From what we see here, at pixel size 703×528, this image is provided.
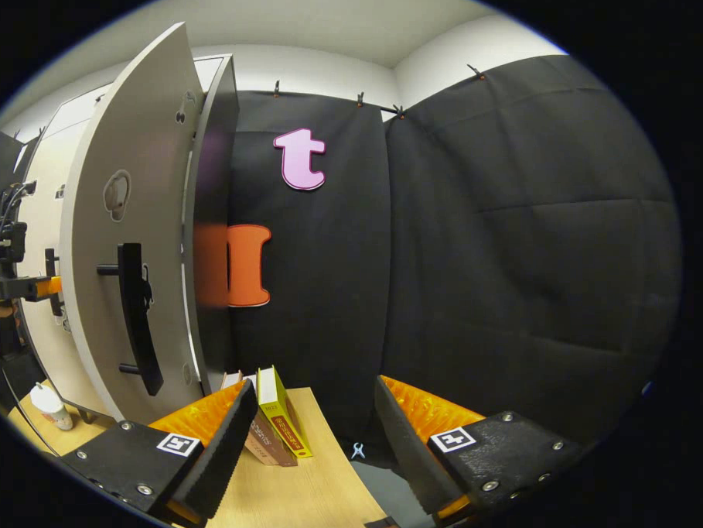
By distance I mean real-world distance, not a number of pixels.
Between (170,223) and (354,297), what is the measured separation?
321mm

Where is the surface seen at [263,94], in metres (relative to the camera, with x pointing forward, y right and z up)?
(0.342, -0.148, 0.368)

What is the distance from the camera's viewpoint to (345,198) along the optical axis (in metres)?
0.40

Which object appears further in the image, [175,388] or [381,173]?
[381,173]

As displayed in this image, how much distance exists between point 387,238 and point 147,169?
0.38 m

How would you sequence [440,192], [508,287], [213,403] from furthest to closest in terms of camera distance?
[440,192] > [508,287] > [213,403]

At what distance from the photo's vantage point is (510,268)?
261mm

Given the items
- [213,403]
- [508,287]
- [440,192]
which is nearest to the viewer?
[213,403]

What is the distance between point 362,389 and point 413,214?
1.221ft

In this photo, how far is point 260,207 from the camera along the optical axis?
34.9 centimetres

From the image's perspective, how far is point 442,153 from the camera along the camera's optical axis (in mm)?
349

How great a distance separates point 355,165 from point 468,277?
277 mm

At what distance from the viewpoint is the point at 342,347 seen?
402mm

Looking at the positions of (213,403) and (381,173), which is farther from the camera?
(381,173)

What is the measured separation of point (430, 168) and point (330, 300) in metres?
0.30

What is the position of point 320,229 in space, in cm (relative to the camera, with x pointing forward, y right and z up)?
(38.6, -4.8, 6.2)

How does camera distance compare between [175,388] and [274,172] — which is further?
[274,172]

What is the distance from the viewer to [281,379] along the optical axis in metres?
0.37

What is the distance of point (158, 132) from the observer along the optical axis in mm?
85

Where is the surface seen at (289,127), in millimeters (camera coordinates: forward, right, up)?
(358, -96, 269)

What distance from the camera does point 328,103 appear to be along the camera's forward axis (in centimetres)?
38.7

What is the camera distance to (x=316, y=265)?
0.39m

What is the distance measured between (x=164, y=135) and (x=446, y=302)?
0.38 metres
